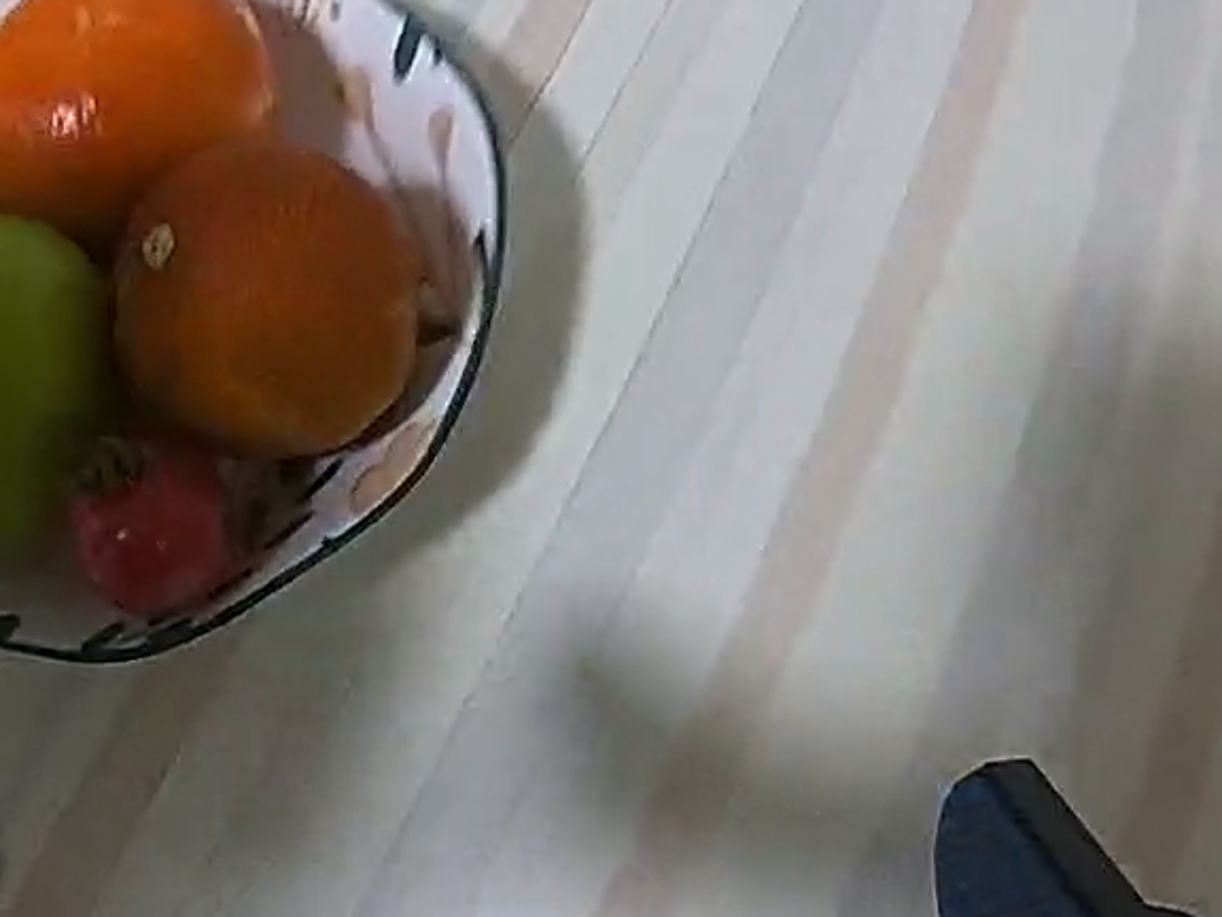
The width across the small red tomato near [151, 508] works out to 0.027 m.
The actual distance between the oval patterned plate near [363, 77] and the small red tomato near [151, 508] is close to 0.109 m.
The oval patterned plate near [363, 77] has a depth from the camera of 0.270 m.
